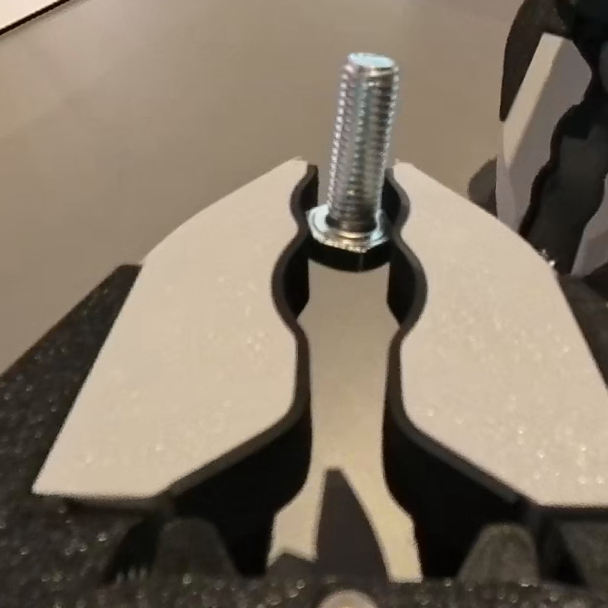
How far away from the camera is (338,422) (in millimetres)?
221

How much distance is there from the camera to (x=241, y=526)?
7.7cm

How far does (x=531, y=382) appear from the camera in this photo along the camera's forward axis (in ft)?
0.25

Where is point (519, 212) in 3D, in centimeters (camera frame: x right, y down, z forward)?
(9.0, -3.9, 24.2)

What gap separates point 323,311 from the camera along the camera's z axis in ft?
0.81

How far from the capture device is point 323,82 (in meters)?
0.34

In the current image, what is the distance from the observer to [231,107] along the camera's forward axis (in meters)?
0.32

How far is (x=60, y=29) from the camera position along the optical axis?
367 mm

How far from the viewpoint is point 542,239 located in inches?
10.50

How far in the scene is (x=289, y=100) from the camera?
0.33 meters
